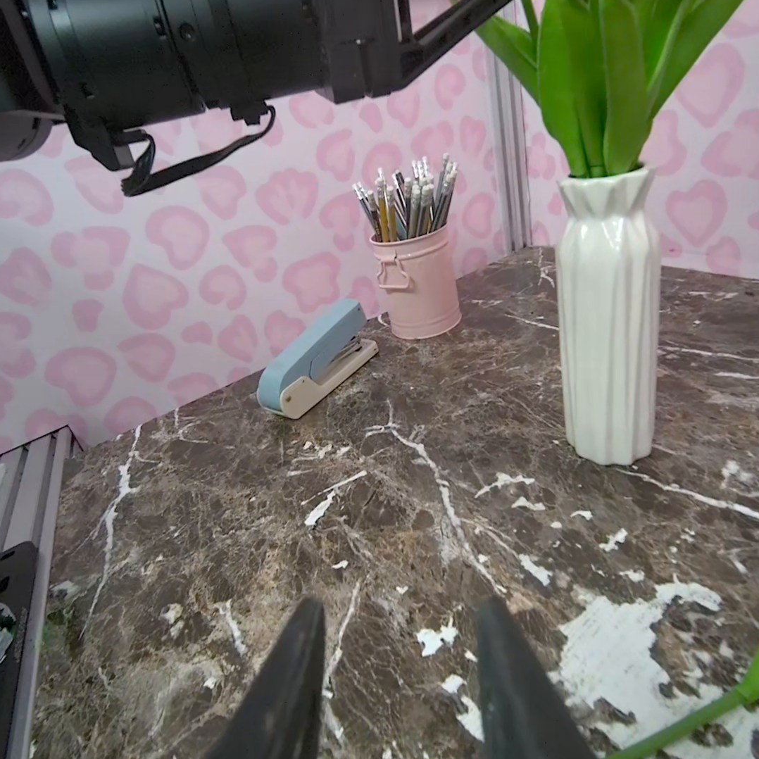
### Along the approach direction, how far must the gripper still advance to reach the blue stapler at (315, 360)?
~0.369 m

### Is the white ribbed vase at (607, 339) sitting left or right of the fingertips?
right

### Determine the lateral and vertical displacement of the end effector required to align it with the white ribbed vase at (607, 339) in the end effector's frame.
right: 0.126 m, down: 0.033 m

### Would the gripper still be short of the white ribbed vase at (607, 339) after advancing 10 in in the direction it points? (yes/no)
no

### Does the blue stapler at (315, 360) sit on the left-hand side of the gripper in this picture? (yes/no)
yes

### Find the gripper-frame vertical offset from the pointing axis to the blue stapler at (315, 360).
down: 0.135 m

